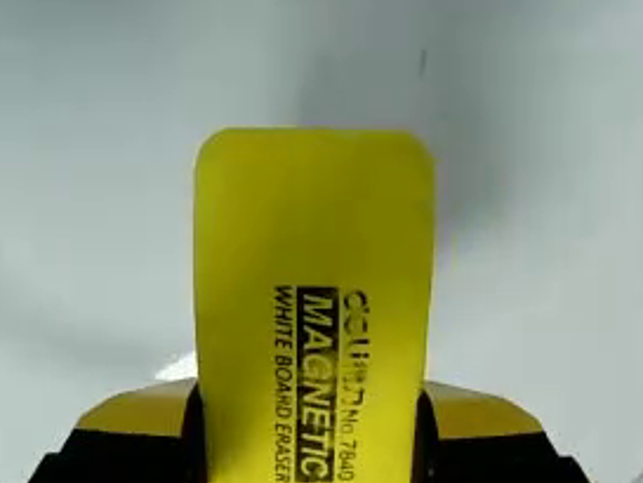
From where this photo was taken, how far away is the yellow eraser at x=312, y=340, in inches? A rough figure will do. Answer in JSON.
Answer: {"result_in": 4}
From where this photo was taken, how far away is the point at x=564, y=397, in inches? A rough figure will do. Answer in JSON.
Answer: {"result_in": 8}
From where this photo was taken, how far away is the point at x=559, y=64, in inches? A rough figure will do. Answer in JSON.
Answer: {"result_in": 8}
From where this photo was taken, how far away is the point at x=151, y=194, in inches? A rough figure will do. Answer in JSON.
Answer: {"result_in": 8}
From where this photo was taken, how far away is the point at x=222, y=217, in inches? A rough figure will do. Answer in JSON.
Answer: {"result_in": 4}
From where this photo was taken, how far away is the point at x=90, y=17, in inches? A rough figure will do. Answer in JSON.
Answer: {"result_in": 8}
